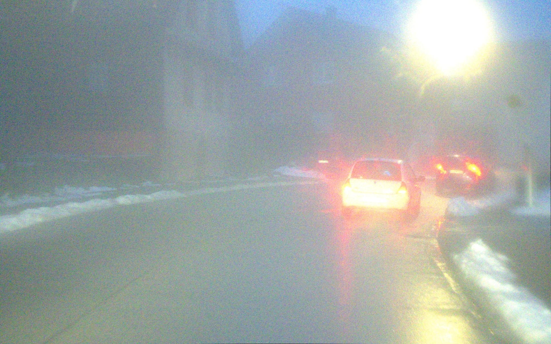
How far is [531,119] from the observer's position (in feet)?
81.3

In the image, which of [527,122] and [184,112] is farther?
[184,112]

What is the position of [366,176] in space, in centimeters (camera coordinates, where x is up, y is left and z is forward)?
(-18, -209, 2220)

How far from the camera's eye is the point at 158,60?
32418mm

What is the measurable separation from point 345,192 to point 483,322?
43.6 ft

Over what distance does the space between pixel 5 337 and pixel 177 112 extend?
2578cm

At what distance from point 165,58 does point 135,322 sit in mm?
24496

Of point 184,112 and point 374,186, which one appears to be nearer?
point 374,186

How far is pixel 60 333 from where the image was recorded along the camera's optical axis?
7906 mm

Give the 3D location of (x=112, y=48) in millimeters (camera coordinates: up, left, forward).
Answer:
(4009, 5373, 32869)

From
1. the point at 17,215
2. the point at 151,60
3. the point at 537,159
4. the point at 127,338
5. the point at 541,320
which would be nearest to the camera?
the point at 127,338

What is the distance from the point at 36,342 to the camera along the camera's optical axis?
747 cm

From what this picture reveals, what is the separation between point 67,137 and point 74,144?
13.6 inches

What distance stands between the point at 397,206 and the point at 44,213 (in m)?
8.21

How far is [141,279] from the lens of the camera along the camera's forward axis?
435 inches

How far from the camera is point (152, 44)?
32396 mm

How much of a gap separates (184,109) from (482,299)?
23.9 meters

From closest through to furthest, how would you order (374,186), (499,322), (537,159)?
(499,322) < (374,186) < (537,159)

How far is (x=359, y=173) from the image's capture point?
22345 mm

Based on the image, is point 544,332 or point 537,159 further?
point 537,159

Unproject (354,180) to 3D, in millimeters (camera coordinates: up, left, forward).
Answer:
(-271, -1844, 22357)

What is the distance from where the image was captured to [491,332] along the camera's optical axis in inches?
338

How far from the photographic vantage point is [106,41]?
1292 inches
